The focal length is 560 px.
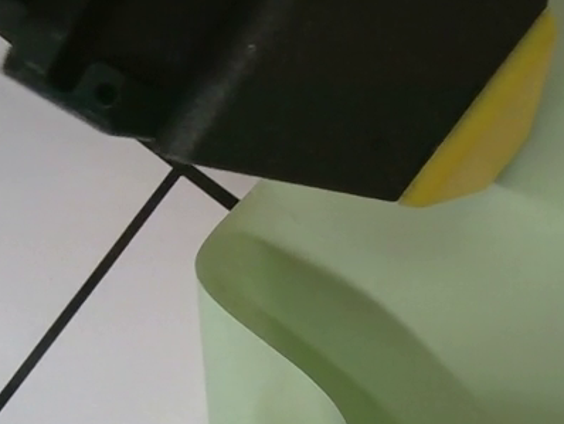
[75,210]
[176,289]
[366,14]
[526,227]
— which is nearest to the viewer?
[366,14]

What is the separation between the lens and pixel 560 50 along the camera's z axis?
5.07 inches

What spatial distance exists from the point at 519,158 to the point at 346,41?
0.069m

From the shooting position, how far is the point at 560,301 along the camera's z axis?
110 millimetres

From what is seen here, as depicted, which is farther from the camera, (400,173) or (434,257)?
(434,257)

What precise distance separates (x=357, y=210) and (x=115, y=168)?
0.246 feet

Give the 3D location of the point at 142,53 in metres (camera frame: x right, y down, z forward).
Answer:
(-0.017, -0.020, 0.074)

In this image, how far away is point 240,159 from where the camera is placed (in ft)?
0.251

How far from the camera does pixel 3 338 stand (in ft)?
0.534

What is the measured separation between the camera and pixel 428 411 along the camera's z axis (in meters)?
0.112

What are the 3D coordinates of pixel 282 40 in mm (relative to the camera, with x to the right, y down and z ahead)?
(0, -21, 70)

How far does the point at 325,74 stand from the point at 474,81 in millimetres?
24

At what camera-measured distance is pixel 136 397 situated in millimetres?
140

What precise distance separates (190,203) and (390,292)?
0.198ft

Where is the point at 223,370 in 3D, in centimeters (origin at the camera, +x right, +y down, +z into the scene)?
(-1.4, 3.8, 13.3)

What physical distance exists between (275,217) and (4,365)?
87 millimetres

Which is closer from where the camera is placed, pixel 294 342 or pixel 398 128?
pixel 398 128

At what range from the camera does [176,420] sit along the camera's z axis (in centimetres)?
13.4

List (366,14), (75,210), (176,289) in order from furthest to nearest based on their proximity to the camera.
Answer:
1. (75,210)
2. (176,289)
3. (366,14)

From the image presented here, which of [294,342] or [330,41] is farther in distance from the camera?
[294,342]

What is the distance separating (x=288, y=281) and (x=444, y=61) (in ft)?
0.233

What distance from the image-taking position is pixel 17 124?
190 millimetres

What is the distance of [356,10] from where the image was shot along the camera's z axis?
7.1 cm
